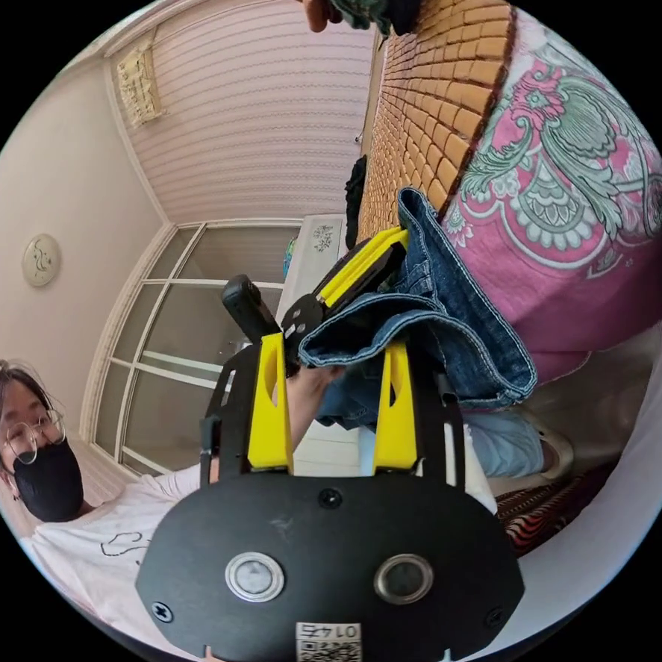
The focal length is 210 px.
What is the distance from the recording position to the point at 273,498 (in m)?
0.043

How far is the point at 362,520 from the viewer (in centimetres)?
3.8

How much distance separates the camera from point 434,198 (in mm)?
218

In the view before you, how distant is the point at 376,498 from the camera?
0.042 m

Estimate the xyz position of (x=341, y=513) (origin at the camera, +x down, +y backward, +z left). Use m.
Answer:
(0.044, -0.040, -0.002)

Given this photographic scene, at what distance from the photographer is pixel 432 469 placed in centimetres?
5.3

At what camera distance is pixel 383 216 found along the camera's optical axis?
54.3cm

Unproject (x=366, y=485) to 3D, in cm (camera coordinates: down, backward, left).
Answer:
(4.0, -4.6, -0.9)

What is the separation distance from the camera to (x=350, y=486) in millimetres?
45

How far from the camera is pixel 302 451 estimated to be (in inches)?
53.20

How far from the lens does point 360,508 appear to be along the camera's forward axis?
4.0 cm

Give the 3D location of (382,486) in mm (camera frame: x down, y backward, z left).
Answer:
(40, -45, -13)
